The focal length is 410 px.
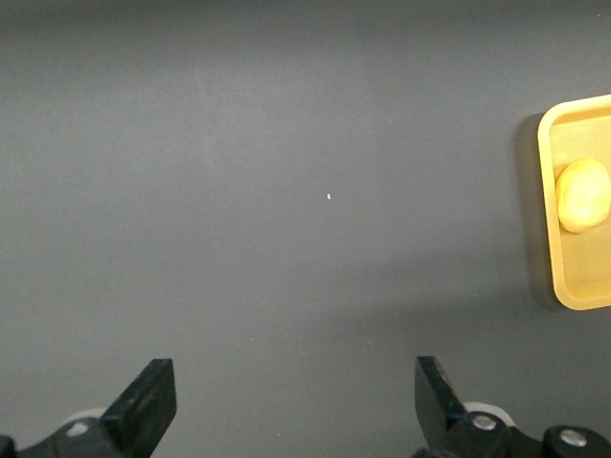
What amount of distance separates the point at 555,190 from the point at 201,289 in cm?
46.9

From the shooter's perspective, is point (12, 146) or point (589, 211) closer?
point (589, 211)

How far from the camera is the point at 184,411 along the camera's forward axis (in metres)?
0.577

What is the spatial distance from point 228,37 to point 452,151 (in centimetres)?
31.7

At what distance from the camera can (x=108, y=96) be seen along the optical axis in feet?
1.742

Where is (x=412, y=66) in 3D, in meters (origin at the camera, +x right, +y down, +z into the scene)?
(0.135, -0.205, 0.511)

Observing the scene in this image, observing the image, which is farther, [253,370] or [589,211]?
[253,370]

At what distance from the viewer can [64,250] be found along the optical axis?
1.826ft

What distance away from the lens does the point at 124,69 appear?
526 millimetres

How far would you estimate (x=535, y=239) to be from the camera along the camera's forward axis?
529 mm

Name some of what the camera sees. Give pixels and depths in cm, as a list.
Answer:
- tray (605, 299): 50.8 cm

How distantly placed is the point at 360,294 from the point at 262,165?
21.3 centimetres

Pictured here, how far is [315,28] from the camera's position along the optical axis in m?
0.511

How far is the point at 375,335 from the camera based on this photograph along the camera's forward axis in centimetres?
55.3

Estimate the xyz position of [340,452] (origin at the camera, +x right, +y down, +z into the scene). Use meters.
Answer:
(0.049, 0.314, 0.575)

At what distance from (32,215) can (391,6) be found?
1.755 feet

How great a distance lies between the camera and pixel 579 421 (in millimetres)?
556

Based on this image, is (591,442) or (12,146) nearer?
(591,442)
